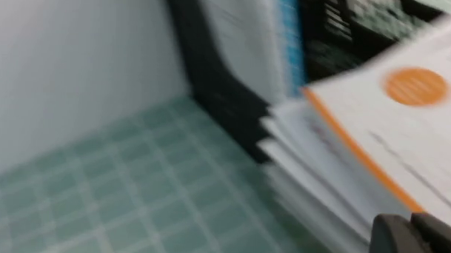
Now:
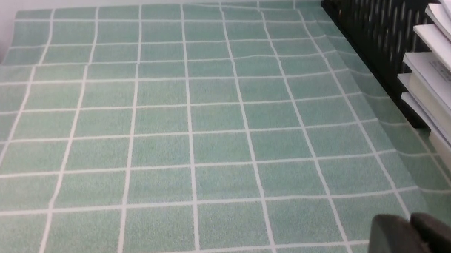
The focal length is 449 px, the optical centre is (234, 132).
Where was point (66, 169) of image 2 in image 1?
out of view
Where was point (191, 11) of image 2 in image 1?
[75, 150]
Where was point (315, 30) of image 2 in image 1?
[192, 132]
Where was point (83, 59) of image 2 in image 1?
out of view
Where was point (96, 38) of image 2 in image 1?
out of view
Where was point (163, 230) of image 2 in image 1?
out of view
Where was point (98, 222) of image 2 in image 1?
out of view
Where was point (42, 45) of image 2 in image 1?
out of view
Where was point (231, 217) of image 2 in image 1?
out of view
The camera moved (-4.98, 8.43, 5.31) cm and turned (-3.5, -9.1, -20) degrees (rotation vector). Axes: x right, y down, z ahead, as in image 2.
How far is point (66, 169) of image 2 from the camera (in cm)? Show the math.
In image 1: out of view, so can't triangulate
Depth ≈ 35.1 cm
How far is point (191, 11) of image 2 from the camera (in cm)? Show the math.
In image 1: (75, 150)
Lens distortion: small
With the camera's turn undone = (75, 150) rotated by (3.5, 9.1, 20) degrees = (158, 82)
Shift in y = 82 - 11 = 71 px
Pixels from centre = 82 - 132 = -50 px
Depth = (focal length * move down - pixels from centre * move ahead) / shift = (449 * 8.43 - (-50) * 5.31) / 71 = (3785.07 - (-265.5)) / 71 = 4050.57 / 71 = 57.1 cm
